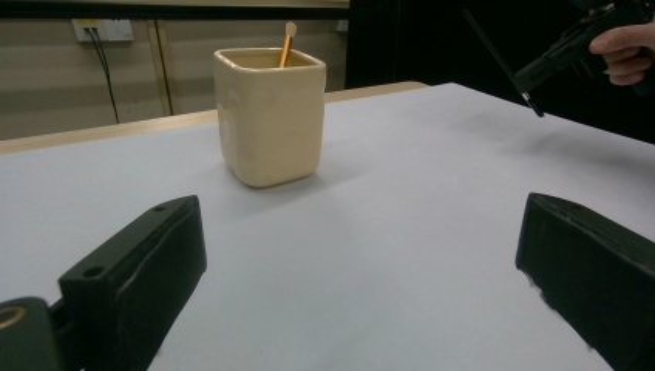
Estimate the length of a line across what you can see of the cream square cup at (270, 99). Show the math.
Actual size ≈ 13.5 cm
Edges: (270, 48), (270, 186)
Size in the image = 186 - 48 = 138 px
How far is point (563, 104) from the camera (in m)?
0.94
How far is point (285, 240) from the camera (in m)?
0.26
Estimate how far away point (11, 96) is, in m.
1.06
